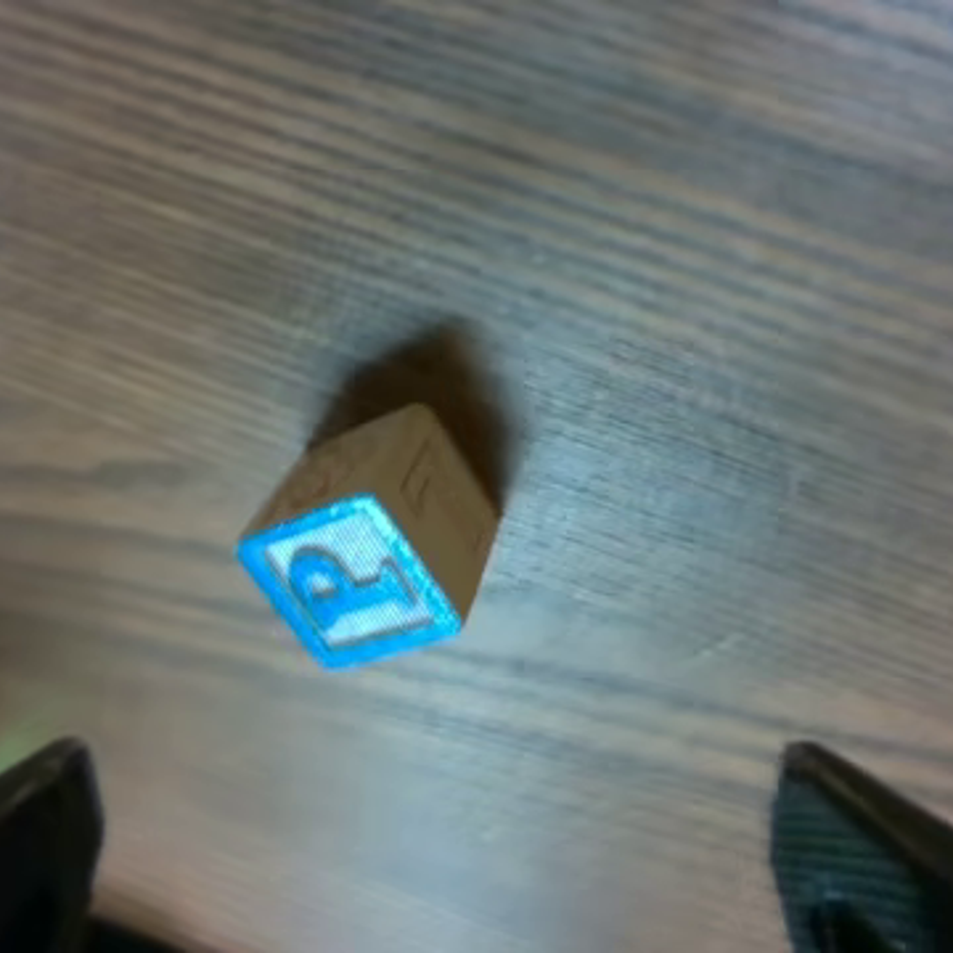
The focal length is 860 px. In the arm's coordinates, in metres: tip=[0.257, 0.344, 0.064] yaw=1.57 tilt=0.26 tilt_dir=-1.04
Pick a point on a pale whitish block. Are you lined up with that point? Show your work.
Pale whitish block: at (366, 544)
Going straight down, the gripper lands at: (523, 463)
Gap right in the image ~ -0.020 m
Gap up in the image ~ 0.001 m
Image right, in the arm's axes = (cos(yaw), sin(yaw)) = (cos(1.57), sin(1.57)) = (0.001, 1.000)
Image up, in the arm's axes = (-sin(yaw), cos(yaw)) = (-1.000, 0.001)
Move = gap right * image right + gap up * image up = -0.020 * (0.001, 1.000) + 0.001 * (-1.000, 0.001) = (-0.001, -0.020) m
Target = tip + move = (0.257, 0.344) + (-0.001, -0.020) = (0.256, 0.324) m
Length of the move = sqrt((-0.001)**2 + (-0.020)**2) = 0.02002 m
Lined up (within 0.02 m)? 0.02002 >= 0.02, so no
